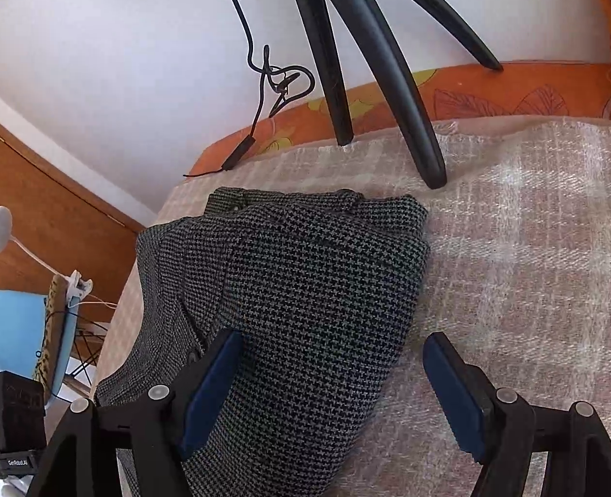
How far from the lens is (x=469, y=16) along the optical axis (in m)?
0.145

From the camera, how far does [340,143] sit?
0.717 ft

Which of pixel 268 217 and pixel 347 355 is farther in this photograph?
pixel 268 217

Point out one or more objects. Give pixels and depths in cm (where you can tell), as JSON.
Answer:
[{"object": "orange patterned sheet", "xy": [472, 96], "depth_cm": 17.0}, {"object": "blue chair", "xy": [20, 334]}, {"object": "folded pants", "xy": [307, 305], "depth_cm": 10.7}, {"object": "black tripod", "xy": [385, 61], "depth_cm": 12.2}]

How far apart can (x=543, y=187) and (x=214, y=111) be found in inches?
17.56

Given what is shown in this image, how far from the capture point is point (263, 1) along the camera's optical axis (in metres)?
0.208

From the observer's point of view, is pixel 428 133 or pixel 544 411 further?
pixel 428 133

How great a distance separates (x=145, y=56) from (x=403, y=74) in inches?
16.14

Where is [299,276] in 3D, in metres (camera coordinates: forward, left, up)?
(0.111, 0.002, -0.010)

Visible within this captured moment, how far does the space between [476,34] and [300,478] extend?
0.287 meters

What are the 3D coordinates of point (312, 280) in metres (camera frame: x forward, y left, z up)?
(0.109, -0.003, -0.012)

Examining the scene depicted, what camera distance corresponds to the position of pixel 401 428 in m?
0.104

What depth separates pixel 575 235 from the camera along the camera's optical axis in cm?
8.9

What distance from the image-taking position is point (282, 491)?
84mm

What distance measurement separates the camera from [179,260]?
15.7 cm

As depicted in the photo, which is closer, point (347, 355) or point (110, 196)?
point (347, 355)

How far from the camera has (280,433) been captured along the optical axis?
0.307 feet

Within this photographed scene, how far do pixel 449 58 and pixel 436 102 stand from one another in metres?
0.055
